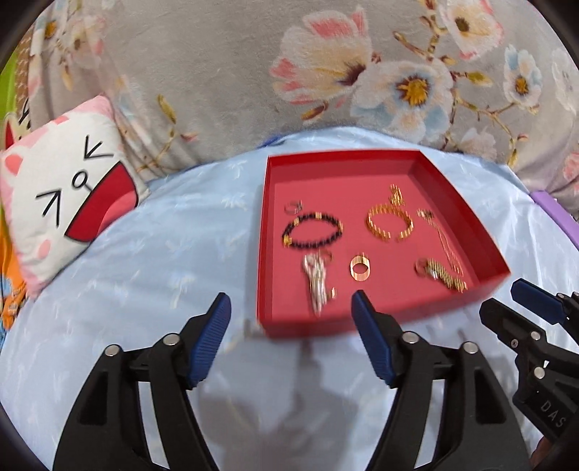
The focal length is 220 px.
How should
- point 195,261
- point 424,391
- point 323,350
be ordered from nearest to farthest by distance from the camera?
point 424,391 → point 323,350 → point 195,261

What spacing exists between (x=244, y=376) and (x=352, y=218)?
0.698 feet

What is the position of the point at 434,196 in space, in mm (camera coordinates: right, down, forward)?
(211, -56, 273)

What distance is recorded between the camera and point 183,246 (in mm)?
280

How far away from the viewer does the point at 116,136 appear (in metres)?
0.356

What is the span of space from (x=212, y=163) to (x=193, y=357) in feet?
1.424

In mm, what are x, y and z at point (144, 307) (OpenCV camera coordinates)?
(-163, 81, 203)

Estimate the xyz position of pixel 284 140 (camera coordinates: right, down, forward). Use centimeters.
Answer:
(-0.9, -18.2, 40.1)

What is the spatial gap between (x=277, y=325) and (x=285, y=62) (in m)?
0.378

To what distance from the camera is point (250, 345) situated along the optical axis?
0.172 metres

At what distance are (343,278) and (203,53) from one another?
16.25 inches

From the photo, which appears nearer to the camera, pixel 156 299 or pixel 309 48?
pixel 156 299

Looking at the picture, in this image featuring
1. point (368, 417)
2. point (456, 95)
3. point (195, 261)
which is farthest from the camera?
point (456, 95)

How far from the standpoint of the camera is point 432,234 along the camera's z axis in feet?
0.780

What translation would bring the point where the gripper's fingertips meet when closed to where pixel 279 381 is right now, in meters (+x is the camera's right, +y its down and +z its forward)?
(-0.007, 0.079, 0.015)

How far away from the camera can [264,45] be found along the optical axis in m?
0.263

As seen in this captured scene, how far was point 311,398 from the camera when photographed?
0.133 metres

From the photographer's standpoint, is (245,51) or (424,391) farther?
(245,51)

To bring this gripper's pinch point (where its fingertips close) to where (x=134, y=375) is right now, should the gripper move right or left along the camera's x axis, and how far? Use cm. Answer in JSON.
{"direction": "left", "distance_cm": 5.7}

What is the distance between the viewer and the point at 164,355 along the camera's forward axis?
0.060m

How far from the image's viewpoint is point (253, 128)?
396 mm

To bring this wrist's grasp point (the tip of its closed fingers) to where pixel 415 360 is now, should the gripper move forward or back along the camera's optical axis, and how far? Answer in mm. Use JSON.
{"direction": "back", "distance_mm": 73}

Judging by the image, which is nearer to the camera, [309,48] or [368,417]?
[368,417]

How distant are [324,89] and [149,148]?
396 millimetres

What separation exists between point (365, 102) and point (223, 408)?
18.50 inches

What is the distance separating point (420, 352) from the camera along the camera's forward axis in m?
0.061

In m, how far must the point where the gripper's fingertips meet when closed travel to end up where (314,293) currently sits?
0.072
